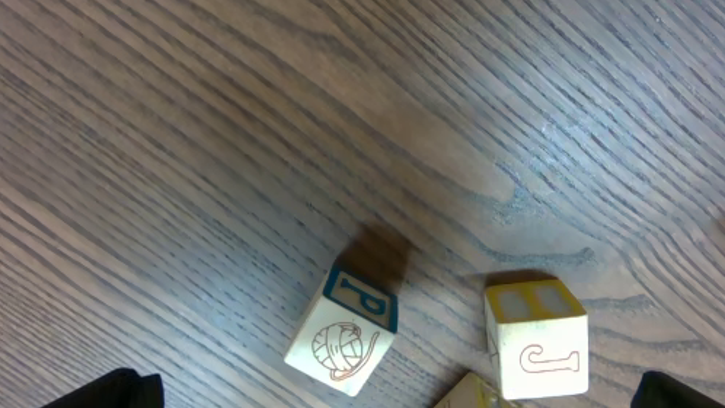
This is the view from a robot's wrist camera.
Could you tell me the width of the small picture cube near <348, 330>?
[A] 14.3 cm [B] 3.0 cm [C] 1.4 cm [D] 6.6 cm
[B] 3.0 cm
Distance from the small wooden cube near <536, 315> to the small picture cube near <348, 330>?
[A] 6.4 cm [B] 3.5 cm
[A] 6.4 cm
How far back from the lens is the small picture cube near <348, 330>?
[A] 7.1 cm [B] 10.7 cm [C] 24.4 cm [D] 16.1 cm
[D] 16.1 cm
Work out how far the small wooden cube near <536, 315> is from the camera's viewpoint.
[A] 16.0 cm [B] 26.1 cm
[A] 16.0 cm
